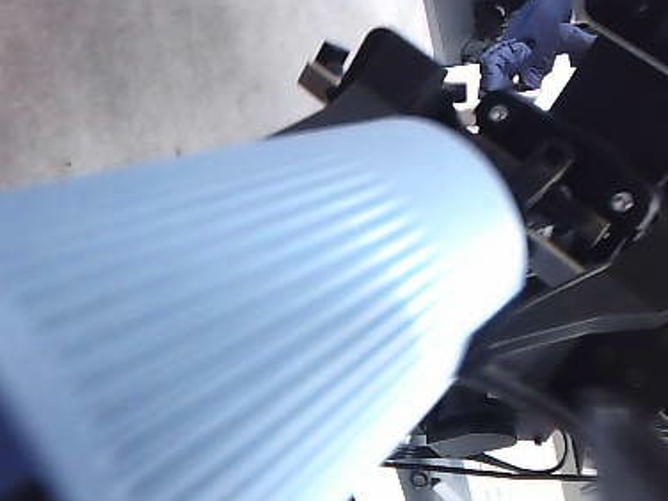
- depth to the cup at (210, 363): 101 millimetres
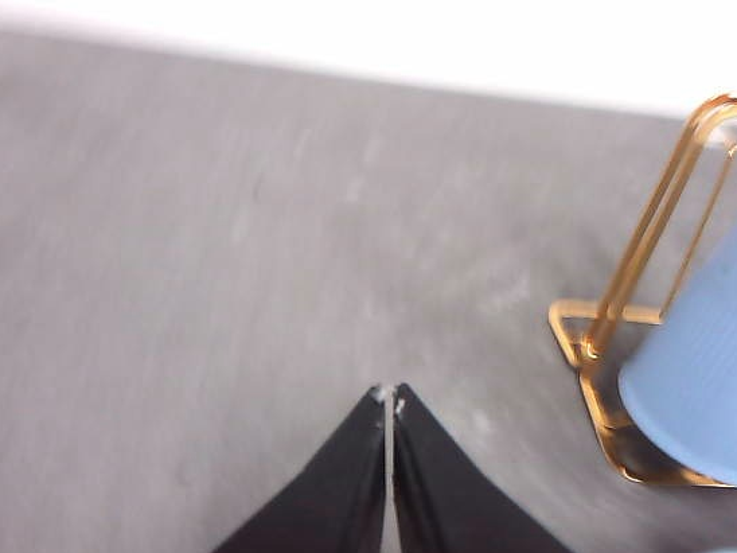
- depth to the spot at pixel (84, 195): 456 millimetres
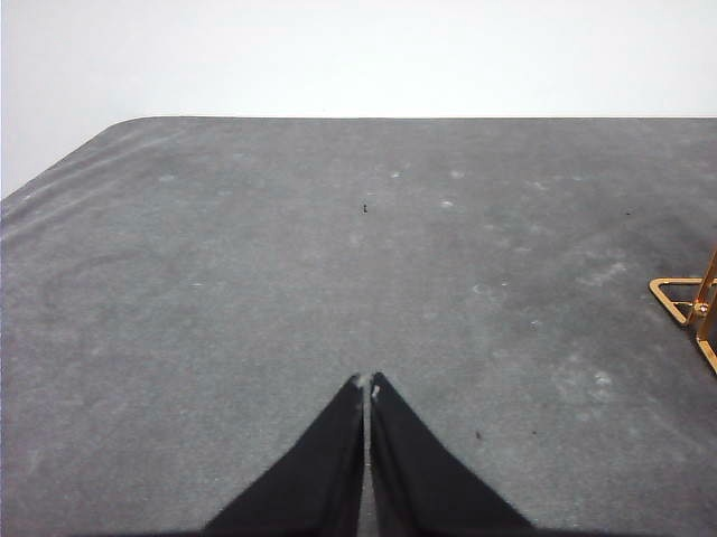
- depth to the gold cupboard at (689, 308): 347 millimetres
